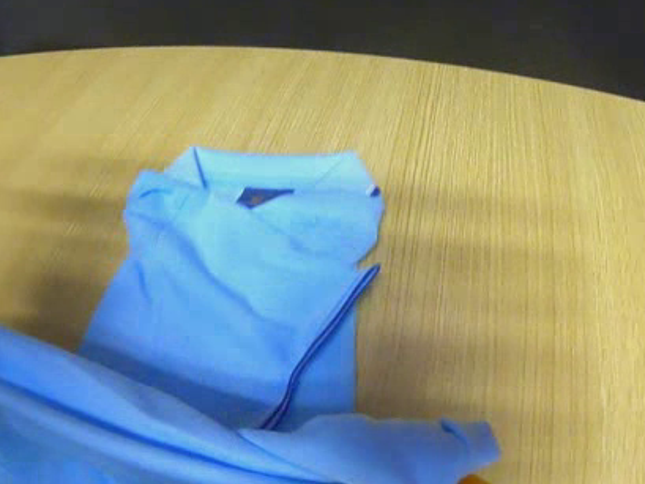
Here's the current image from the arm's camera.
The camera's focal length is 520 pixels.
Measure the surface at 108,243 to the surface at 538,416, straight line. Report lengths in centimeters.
About 34.0 centimeters apart.

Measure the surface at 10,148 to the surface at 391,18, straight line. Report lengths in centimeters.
About 43.3 centimeters apart.

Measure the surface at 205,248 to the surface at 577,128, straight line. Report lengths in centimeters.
About 36.5 centimeters apart.

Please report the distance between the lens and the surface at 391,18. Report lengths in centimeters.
44.9 centimeters or so.

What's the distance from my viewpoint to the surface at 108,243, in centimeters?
Its depth is about 37.7 centimeters.

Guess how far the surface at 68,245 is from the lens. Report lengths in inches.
Somewhere near 14.9 inches.

